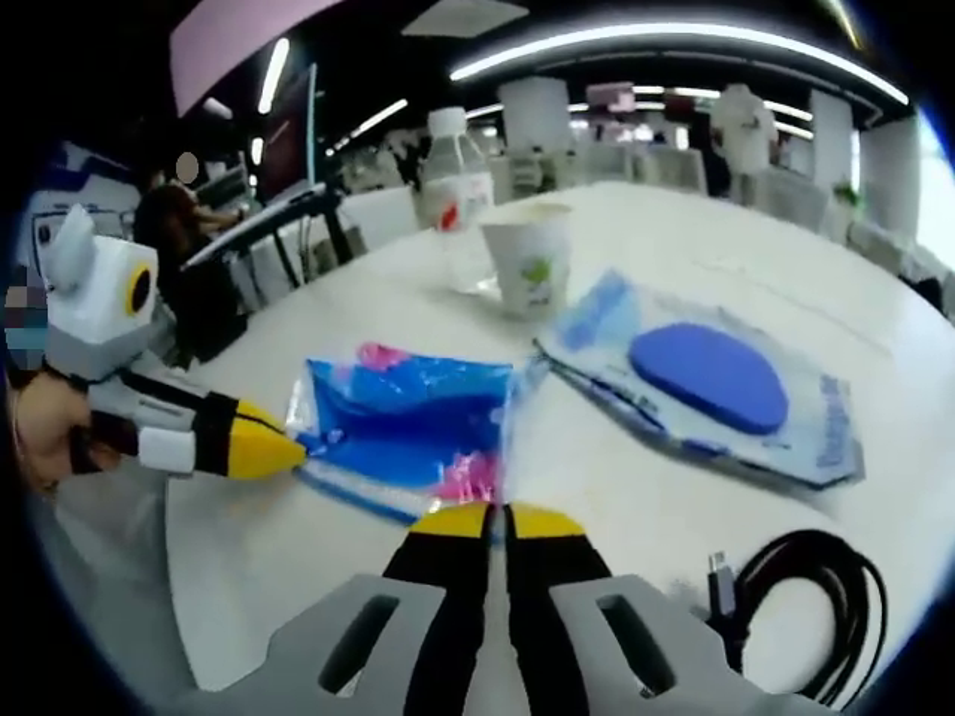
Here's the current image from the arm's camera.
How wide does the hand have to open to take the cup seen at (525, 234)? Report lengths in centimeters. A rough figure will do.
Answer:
6 cm.
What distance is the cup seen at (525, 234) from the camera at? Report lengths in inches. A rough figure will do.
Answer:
8 in.
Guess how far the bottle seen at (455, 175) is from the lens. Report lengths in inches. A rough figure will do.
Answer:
9 in.
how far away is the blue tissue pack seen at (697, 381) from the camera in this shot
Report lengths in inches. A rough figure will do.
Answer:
6 in.
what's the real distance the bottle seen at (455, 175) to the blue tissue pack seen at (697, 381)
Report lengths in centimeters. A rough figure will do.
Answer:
24 cm.
